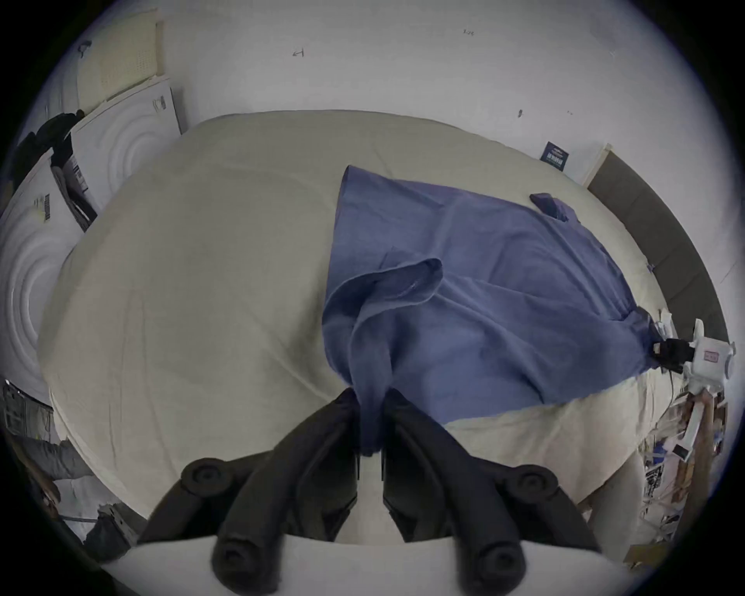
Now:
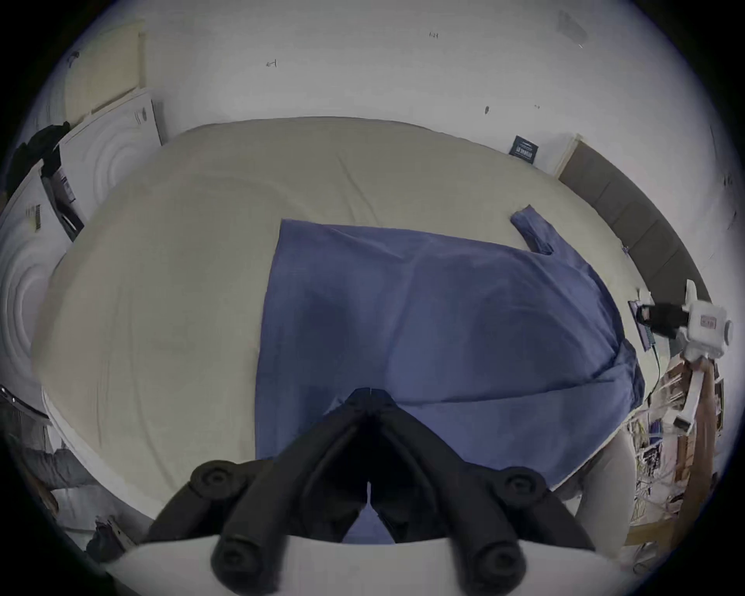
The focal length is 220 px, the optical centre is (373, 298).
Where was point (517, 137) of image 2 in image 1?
[549, 143]
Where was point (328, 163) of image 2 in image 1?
[365, 161]
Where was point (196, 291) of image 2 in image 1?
[221, 303]
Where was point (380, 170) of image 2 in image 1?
[421, 172]
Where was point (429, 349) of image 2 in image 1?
[483, 382]
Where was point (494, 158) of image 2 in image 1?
[524, 159]
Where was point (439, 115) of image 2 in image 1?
[472, 115]
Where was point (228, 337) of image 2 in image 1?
[261, 363]
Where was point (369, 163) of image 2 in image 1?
[409, 163]
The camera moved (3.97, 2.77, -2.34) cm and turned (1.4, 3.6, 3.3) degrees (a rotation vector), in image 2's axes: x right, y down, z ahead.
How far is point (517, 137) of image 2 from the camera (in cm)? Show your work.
In image 1: (549, 143)
Lens distortion: too large to triangulate
Depth by eye ≈ 78.4 cm
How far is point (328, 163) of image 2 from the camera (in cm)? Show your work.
In image 1: (365, 161)
Lens distortion: too large to triangulate
Depth by eye ≈ 38.8 cm
